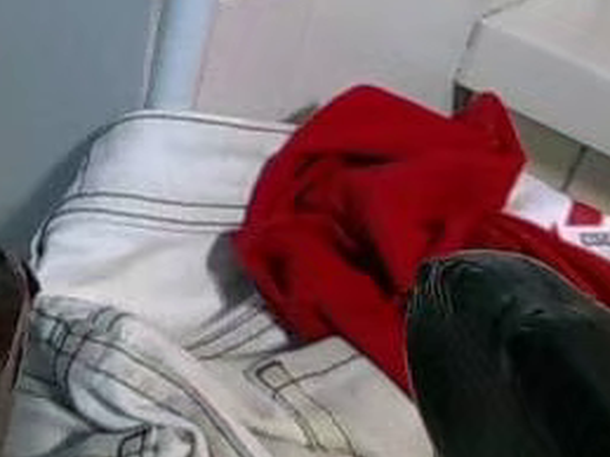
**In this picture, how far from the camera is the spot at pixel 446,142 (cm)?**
33.0 cm

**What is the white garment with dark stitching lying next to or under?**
It is lying partly under the red cloth.

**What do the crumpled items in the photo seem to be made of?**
Cloth or fabric

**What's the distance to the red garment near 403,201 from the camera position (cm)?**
30.7 cm

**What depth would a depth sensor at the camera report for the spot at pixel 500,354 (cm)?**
8.5 cm

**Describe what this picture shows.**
A crumpled red cloth and a white garment with dark stitching lie in a heap by a pale wall, with a dark rounded object in the lower right corner.

